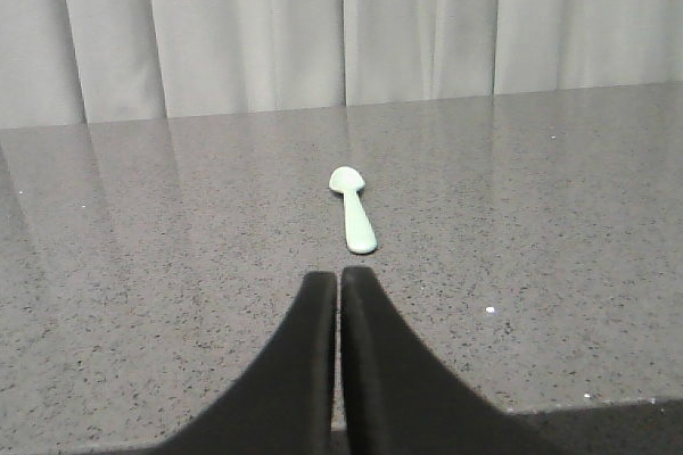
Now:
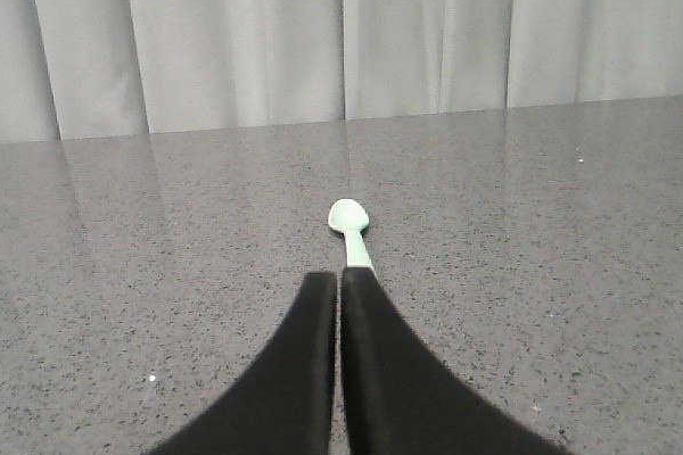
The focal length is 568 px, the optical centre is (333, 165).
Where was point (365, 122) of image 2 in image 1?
[364, 107]
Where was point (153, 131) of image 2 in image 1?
[170, 115]
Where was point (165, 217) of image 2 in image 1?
[188, 184]
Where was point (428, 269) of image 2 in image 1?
[413, 219]
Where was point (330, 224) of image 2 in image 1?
[331, 187]
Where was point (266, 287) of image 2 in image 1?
[278, 233]
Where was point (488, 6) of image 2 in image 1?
[476, 1]
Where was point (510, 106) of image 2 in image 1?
[496, 93]
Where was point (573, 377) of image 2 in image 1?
[522, 289]
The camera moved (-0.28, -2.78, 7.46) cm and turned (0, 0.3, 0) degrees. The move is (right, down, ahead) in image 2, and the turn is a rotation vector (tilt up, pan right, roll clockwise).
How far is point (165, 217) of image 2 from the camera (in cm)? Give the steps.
Same point in image 1: (188, 184)
Lens distortion: small
With the camera's turn undone = (188, 184) rotated by (0, -0.3, 0) degrees = (185, 184)
Disparity in y = 184 − 217 = -33 px
Pixels from centre = 184 − 165 = 19 px
Depth = (focal length × move down − pixels from centre × move ahead) / disparity = (568 × (-2.78) − 19 × 7.46) / (-33) = (-1579.04 − 141.74) / (-33) = -1720.78 / (-33) = 52.1 cm
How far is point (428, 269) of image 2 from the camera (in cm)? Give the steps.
Same point in image 1: (413, 219)
Lens distortion: small
With the camera's turn undone = (413, 219) rotated by (0, -0.3, 0) degrees = (410, 219)
Disparity in y = 219 − 269 = -50 px
Pixels from centre = 219 − 165 = 54 px
Depth = (focal length × move down − pixels from centre × move ahead) / disparity = (568 × (-2.78) − 54 × 7.46) / (-50) = (-1579.04 − 402.84) / (-50) = -1981.88 / (-50) = 39.6 cm
